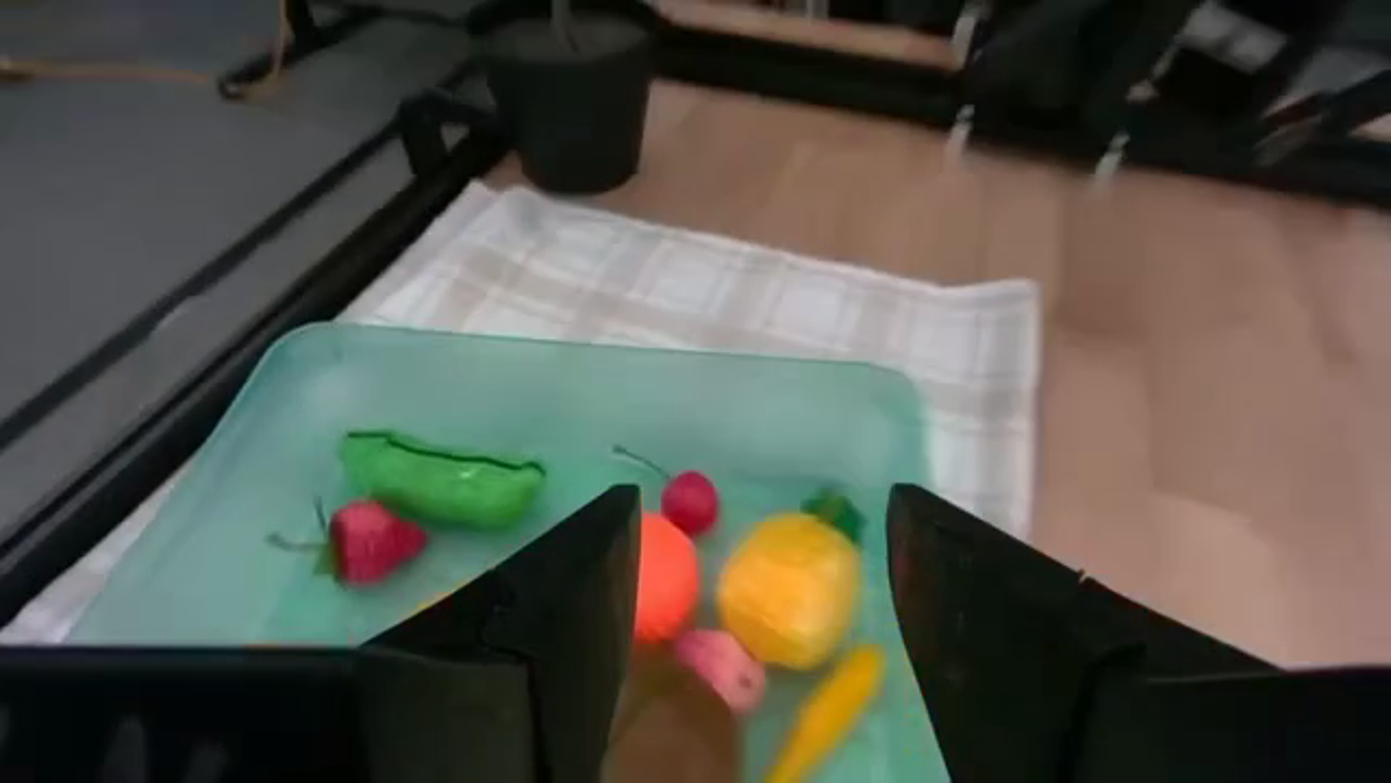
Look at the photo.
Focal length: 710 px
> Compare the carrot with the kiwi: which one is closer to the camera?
the kiwi
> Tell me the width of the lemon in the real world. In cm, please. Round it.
5cm
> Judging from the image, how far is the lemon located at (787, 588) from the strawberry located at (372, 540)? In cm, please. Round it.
16cm
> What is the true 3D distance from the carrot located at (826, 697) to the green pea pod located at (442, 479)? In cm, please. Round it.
17cm
